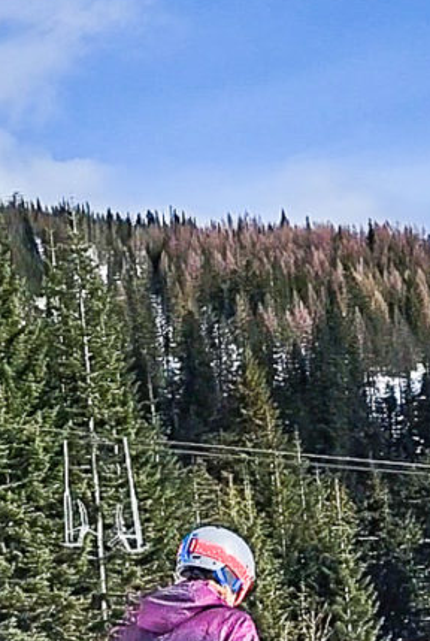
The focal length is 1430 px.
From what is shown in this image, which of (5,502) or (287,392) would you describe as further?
(287,392)

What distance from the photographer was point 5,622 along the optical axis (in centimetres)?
4299

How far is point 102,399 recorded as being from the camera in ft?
165

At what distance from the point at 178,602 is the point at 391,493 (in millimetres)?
60009

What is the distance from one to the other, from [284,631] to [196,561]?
48.9 meters

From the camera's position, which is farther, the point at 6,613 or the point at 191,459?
the point at 191,459

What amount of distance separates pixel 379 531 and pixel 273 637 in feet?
40.9

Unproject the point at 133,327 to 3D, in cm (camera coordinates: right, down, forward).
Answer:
(-451, 44, 7982)

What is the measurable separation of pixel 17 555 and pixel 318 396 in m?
34.3

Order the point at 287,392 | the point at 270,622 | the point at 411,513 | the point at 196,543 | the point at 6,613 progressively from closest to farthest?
the point at 196,543, the point at 6,613, the point at 270,622, the point at 411,513, the point at 287,392

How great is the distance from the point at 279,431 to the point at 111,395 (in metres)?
21.0

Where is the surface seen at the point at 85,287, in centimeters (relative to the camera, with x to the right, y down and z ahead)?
(-481, -119, 5383)

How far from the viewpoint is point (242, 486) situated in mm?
61542

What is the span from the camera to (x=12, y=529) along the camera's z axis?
143 feet

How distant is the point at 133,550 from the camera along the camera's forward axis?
24.6 m

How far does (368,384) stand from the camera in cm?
7791

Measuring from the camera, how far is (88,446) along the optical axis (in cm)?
4723

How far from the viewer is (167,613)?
4.48m

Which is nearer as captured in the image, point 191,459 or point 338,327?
point 191,459

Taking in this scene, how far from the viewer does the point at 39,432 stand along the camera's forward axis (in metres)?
45.7

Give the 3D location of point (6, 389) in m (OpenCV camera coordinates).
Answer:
(-6.84, 2.26, 47.07)

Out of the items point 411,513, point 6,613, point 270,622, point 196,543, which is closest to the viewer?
point 196,543

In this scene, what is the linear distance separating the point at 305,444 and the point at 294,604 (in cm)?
1763
